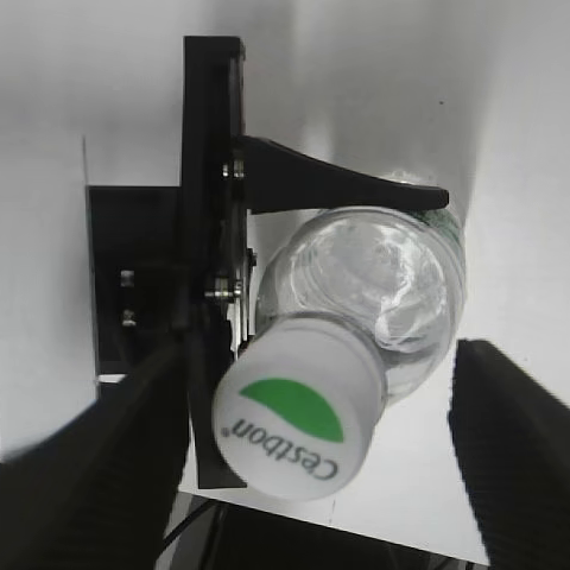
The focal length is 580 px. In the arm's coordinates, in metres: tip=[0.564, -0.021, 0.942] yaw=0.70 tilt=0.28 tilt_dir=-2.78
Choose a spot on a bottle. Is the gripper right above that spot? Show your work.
Bottle: pixel (360, 303)
Going straight down, the gripper lands at: (321, 385)
Error right in the image ≈ -0.001 m
Error up in the image ≈ -0.004 m
Image right, in the arm's axes = (cos(yaw), sin(yaw)) = (cos(0.70), sin(0.70)) = (0.765, 0.644)
Image up, in the arm's axes = (-sin(yaw), cos(yaw)) = (-0.644, 0.765)
Move = error right · image right + error up · image up = -0.001 · (0.765, 0.644) + (-0.004) · (-0.644, 0.765) = (0.002, -0.004) m
New position = tip + move = (0.564, -0.021) + (0.002, -0.004) = (0.566, -0.025) m
Distance to move = √(0.002² + (-0.004)²) = 0.004 m
Lined up (within 0.02 m)? 0.004 < 0.02, so yes
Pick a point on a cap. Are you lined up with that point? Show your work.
Cap: pixel (298, 404)
Going straight down, the gripper lands at: (321, 385)
Error right in the image ≈ -0.002 m
Error up in the image ≈ 0.001 m
Image right, in the arm's axes = (cos(yaw), sin(yaw)) = (cos(0.70), sin(0.70)) = (0.765, 0.644)
Image up, in the arm's axes = (-sin(yaw), cos(yaw)) = (-0.644, 0.765)
Move = error right · image right + error up · image up = -0.002 · (0.765, 0.644) + 0.001 · (-0.644, 0.765) = (-0.002, -0.001) m
New position = tip + move = (0.564, -0.021) + (-0.002, -0.001) = (0.562, -0.022) m
Distance to move = √((-0.002)² + (-0.001)²) = 0.002 m
Lined up (within 0.02 m)? 0.002 < 0.02, so yes
